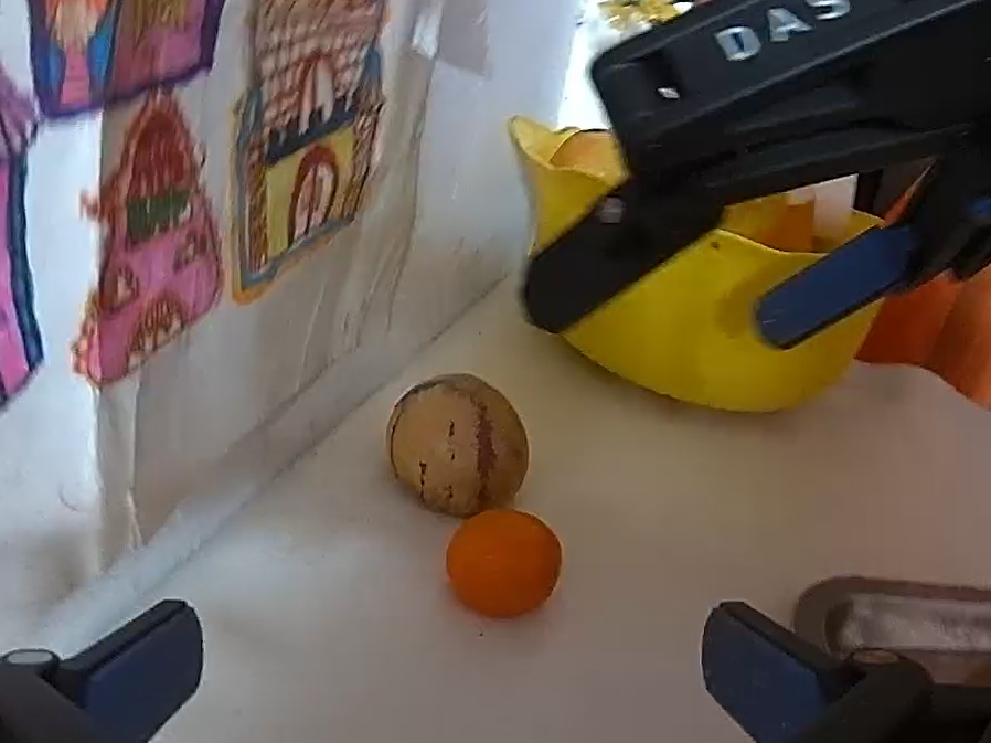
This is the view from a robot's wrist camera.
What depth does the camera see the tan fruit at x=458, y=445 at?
26.8 cm
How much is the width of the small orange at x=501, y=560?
3.4 cm
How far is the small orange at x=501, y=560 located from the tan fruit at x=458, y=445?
4.8 cm
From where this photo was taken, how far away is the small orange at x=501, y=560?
23.5 cm
